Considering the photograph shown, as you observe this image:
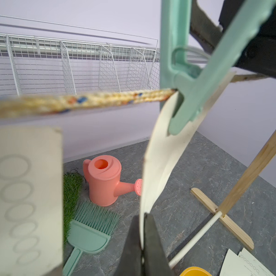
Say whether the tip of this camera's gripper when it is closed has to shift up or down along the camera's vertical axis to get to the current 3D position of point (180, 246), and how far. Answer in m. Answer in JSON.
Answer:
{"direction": "down", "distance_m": 0.229}

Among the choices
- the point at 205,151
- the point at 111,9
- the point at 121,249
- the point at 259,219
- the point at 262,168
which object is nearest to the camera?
the point at 121,249

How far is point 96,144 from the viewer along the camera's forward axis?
2.234ft

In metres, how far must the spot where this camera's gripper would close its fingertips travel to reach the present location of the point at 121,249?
0.026

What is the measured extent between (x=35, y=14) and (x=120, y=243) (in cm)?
50.3

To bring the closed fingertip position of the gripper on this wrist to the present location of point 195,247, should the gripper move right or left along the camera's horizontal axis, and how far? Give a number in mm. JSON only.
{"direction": "right", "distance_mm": 158}

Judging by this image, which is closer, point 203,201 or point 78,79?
point 78,79

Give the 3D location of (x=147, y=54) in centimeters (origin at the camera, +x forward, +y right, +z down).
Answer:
(56.5, 3.5, -28.7)

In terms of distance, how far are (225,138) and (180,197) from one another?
18.93 inches

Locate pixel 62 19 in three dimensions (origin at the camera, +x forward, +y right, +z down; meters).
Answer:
(0.402, -0.195, -0.290)

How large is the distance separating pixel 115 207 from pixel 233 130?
0.697 metres

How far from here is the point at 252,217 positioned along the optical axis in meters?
0.535

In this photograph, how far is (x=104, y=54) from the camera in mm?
495

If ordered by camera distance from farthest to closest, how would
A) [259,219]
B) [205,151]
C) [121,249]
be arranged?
[205,151] > [259,219] > [121,249]

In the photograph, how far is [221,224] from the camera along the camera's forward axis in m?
0.497

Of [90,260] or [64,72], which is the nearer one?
[90,260]

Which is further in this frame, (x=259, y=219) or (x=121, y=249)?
(x=259, y=219)

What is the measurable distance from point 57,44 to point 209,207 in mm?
657

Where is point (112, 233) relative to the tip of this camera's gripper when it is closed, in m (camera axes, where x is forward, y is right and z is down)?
(0.327, -0.069, 0.192)

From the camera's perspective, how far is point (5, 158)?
0.138 ft

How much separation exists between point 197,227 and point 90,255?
0.314 metres

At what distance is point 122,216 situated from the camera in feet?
1.532

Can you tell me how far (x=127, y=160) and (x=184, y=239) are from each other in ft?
1.089

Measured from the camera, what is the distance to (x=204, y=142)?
86.2 centimetres

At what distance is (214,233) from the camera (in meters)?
0.469

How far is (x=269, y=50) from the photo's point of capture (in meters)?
0.083

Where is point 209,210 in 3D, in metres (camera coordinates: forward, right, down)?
(0.529, 0.243, 0.232)
